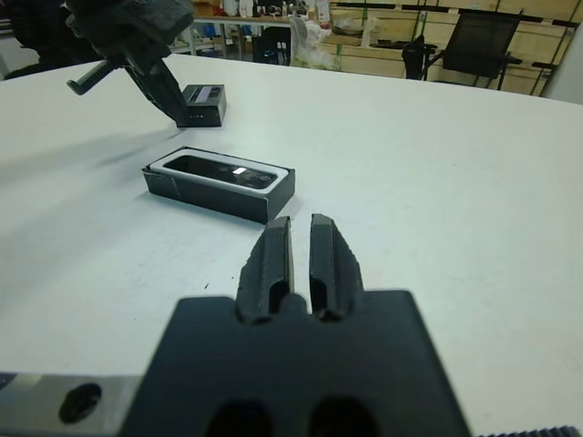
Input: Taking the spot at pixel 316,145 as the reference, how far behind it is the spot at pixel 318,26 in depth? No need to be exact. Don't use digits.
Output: two hundred three centimetres
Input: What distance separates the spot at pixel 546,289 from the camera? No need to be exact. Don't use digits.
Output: fifteen centimetres
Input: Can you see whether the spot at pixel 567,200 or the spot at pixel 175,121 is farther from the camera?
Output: the spot at pixel 175,121
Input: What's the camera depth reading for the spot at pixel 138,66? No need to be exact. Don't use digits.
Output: twenty-five centimetres
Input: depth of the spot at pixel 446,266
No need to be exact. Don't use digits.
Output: sixteen centimetres
